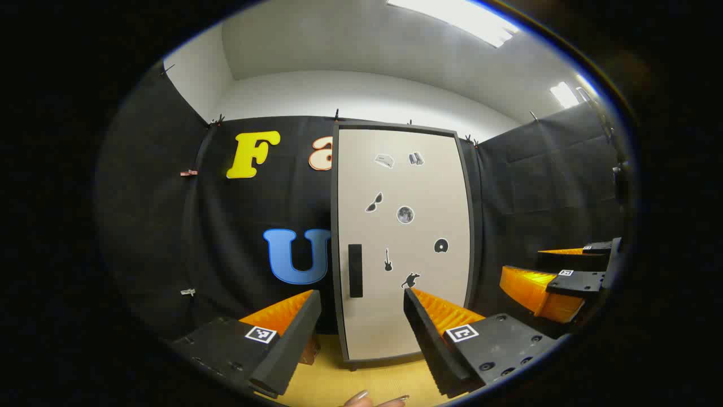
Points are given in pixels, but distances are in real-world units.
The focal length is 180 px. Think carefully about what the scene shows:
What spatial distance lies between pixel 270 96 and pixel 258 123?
32.4 centimetres

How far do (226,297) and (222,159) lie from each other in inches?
32.04

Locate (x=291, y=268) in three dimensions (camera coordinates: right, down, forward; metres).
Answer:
(-0.318, 0.328, 0.754)

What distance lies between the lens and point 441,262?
41.1cm

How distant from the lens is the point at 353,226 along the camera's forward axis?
417 millimetres

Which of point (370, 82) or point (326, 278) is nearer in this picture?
point (326, 278)

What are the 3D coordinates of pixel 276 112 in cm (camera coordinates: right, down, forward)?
(-53.1, -67.7, 91.4)

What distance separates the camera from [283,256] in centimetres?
75.7

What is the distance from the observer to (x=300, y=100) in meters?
0.982

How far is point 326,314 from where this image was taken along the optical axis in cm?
74.3

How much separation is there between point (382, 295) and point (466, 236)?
28.4 centimetres

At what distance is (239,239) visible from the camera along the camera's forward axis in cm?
70.6

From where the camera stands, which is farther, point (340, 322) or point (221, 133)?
point (221, 133)

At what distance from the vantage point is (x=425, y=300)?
0.382 feet

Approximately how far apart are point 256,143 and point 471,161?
4.857ft

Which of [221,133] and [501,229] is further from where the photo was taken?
[501,229]

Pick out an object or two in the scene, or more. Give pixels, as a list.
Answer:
- wooden table [384,381]

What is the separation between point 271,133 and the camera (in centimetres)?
85.7
